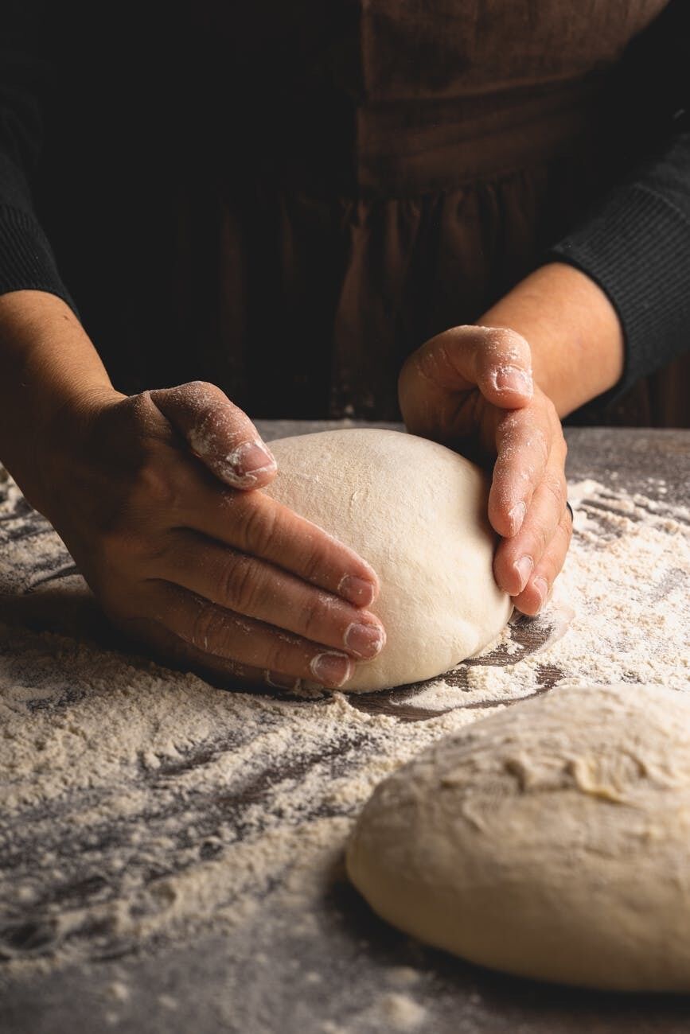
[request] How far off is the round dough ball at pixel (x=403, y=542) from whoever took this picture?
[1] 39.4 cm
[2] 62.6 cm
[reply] 2
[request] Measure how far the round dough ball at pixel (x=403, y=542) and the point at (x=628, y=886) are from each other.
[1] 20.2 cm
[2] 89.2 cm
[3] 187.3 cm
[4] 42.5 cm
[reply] 1
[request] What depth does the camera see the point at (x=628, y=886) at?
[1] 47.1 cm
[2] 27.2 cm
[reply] 1
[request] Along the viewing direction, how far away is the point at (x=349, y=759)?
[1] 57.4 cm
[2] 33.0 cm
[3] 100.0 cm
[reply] 1
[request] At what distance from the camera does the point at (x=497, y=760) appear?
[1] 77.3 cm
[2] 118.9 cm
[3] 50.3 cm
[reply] 3
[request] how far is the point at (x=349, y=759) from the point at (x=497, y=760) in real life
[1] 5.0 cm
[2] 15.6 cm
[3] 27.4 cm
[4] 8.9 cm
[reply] 4
